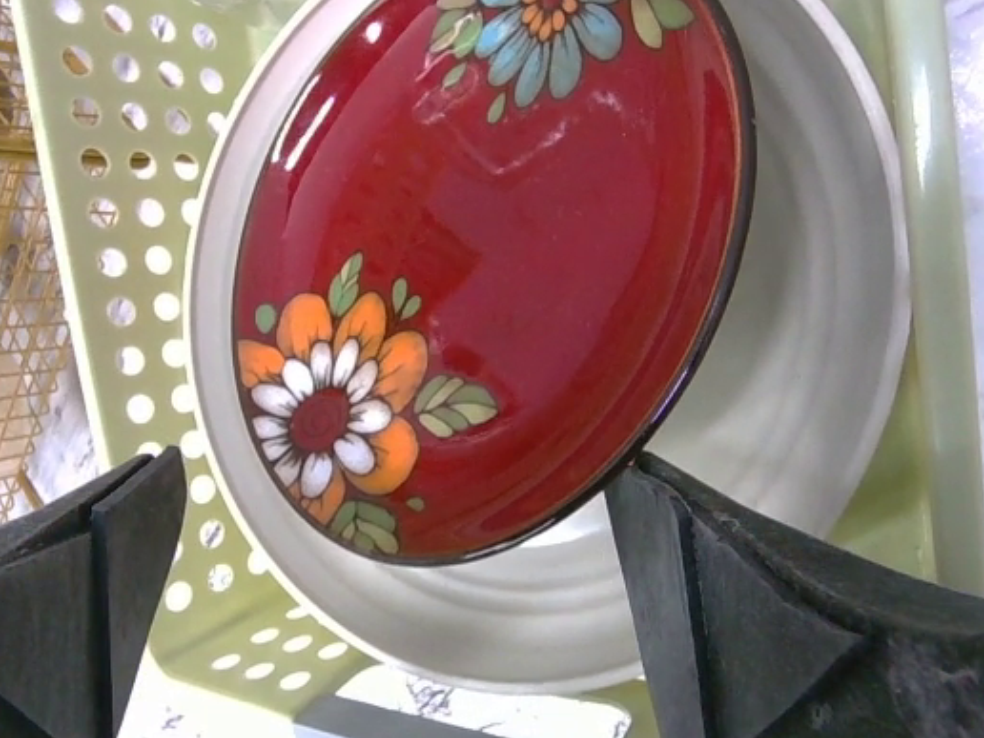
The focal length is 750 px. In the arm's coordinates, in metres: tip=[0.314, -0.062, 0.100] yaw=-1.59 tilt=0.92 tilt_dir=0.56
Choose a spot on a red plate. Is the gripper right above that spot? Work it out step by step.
Red plate: at (494, 227)
Spot straight below the gripper: (466, 445)
Offset right in the image ~ 0.003 m
Offset up in the image ~ 0.048 m
Image right, in the arm's axes = (cos(yaw), sin(yaw)) = (cos(-1.59), sin(-1.59)) = (-0.019, -1.000)
Image up, in the arm's axes = (-sin(yaw), cos(yaw)) = (1.000, -0.019)
Move = offset right * image right + offset up * image up = 0.003 * (-0.019, -1.000) + 0.048 * (1.000, -0.019) = (0.048, -0.004) m
Goal = tip + move = (0.314, -0.062) + (0.048, -0.004) = (0.362, -0.066) m
Length of the move = sqrt(0.048**2 + (-0.004)**2) = 0.048 m
Lined up (within 0.02 m)? 0.048 >= 0.02, so no
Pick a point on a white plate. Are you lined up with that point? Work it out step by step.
White plate: at (779, 418)
Spot straight below the gripper: (466, 445)
Offset right in the image ~ 0.055 m
Offset up in the image ~ 0.004 m
Image right, in the arm's axes = (cos(yaw), sin(yaw)) = (cos(-1.59), sin(-1.59)) = (-0.019, -1.000)
Image up, in the arm's axes = (-sin(yaw), cos(yaw)) = (1.000, -0.019)
Move = offset right * image right + offset up * image up = 0.055 * (-0.019, -1.000) + 0.004 * (1.000, -0.019) = (0.003, -0.055) m
Goal = tip + move = (0.314, -0.062) + (0.003, -0.055) = (0.317, -0.117) m
Length of the move = sqrt(0.003**2 + (-0.055)**2) = 0.055 m
Lined up (within 0.02 m)? 0.055 >= 0.02, so no
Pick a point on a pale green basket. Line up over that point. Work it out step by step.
Pale green basket: at (126, 128)
Spot straight below the gripper: (466, 445)
Offset right in the image ~ -0.121 m
Offset up in the image ~ 0.084 m
Image right, in the arm's axes = (cos(yaw), sin(yaw)) = (cos(-1.59), sin(-1.59)) = (-0.019, -1.000)
Image up, in the arm's axes = (-sin(yaw), cos(yaw)) = (1.000, -0.019)
Move = offset right * image right + offset up * image up = -0.121 * (-0.019, -1.000) + 0.084 * (1.000, -0.019) = (0.086, 0.119) m
Goal = tip + move = (0.314, -0.062) + (0.086, 0.119) = (0.400, 0.057) m
Length of the move = sqrt(0.086**2 + 0.119**2) = 0.147 m
Lined up before the move (within 0.02 m)? 0.147 >= 0.02, so no
